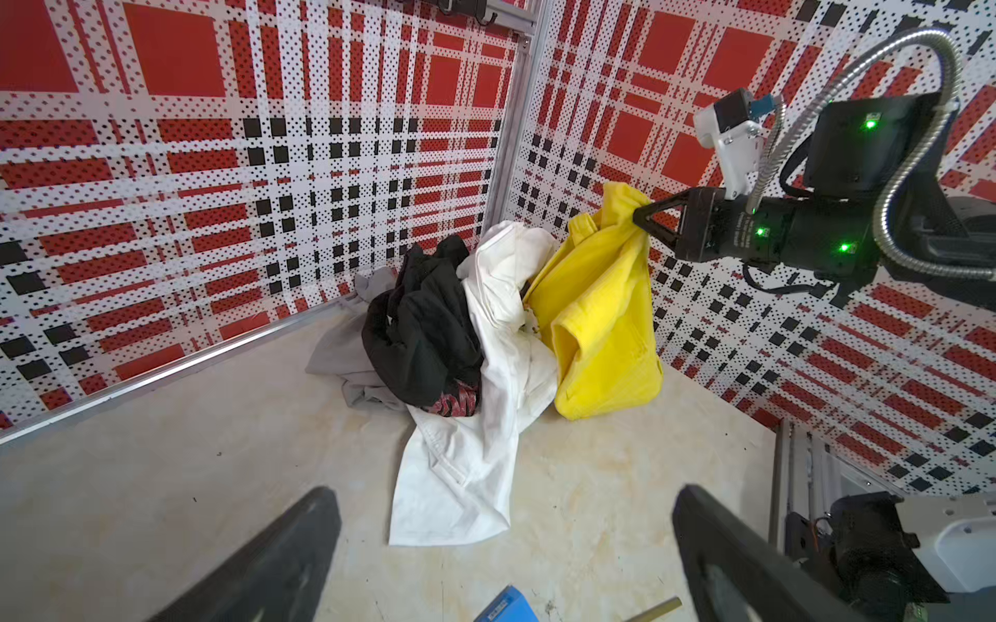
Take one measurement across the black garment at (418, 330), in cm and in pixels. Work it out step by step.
Physical span ≈ 13.5 cm
Edge pixels: (363, 338), (471, 323)
Span in pixels = √((471 - 363)² + (338 - 323)²) = 109 px
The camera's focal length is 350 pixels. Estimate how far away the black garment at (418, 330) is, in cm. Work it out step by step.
Depth = focal length × physical span / span in pixels = 350 × 13.5 / 109 = 43.3 cm
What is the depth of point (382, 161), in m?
0.604
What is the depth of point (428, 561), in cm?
36.9
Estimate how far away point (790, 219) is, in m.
0.298
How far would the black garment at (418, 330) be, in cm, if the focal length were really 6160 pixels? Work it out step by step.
Depth = focal length × physical span / span in pixels = 6160 × 13.5 / 109 = 762.9 cm
